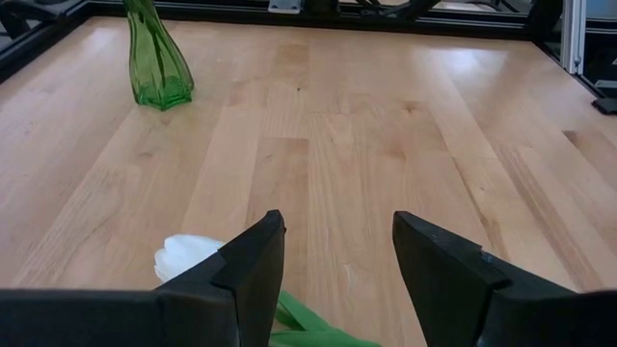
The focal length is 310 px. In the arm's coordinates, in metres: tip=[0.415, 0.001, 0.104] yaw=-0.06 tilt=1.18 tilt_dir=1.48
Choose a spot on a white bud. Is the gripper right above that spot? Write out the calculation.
White bud: pixel (185, 255)
Where the gripper would land: (319, 338)
Error right in the picture ≈ -0.071 m
Error up in the picture ≈ 0.023 m
Picture right, in the arm's axes = (cos(yaw), sin(yaw)) = (cos(-0.06), sin(-0.06)) = (0.998, -0.060)
Picture up, in the arm's axes = (-sin(yaw), cos(yaw)) = (0.060, 0.998)
Move = error right × picture right + error up × picture up = -0.071 × (0.998, -0.060) + 0.023 × (0.060, 0.998) = (-0.069, 0.027) m
New position = tip + move = (0.415, 0.001) + (-0.069, 0.027) = (0.346, 0.028) m
Distance to move = √((-0.069)² + 0.027²) = 0.074 m
Lined up (within 0.02 m)? 0.074 ≥ 0.02, so no
